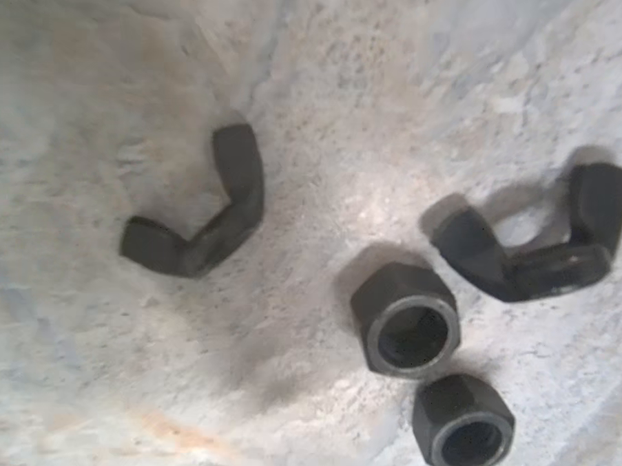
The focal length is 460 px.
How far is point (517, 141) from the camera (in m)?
0.086
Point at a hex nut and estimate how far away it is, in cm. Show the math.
Position in the image: (463, 424)
Opposite edges: (417, 443), (506, 406)
Apparent size = √((506 − 417)² + (443 − 406)²) = 96 px
Actual size ≈ 2.2 cm
Depth = focal length × actual size / apparent size = 460 × 2.2 / 96 = 10.5 cm
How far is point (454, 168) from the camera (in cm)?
8.8
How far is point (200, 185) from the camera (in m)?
0.086
